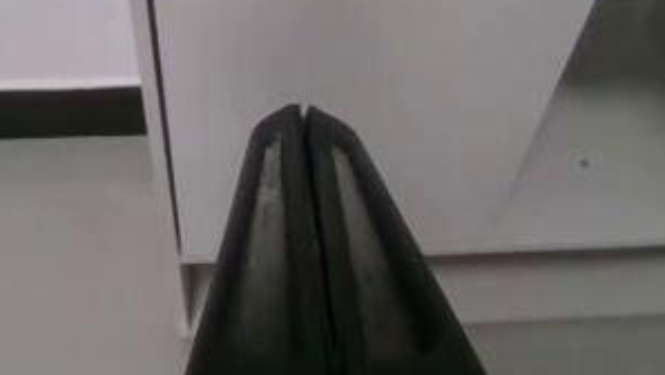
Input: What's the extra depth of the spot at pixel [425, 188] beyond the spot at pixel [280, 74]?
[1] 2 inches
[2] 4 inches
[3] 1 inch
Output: [2]
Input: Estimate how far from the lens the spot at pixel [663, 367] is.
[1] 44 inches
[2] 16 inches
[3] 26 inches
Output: [3]
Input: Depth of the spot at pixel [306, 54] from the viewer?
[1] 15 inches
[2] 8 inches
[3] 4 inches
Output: [1]
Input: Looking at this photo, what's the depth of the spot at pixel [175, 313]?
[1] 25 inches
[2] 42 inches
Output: [1]
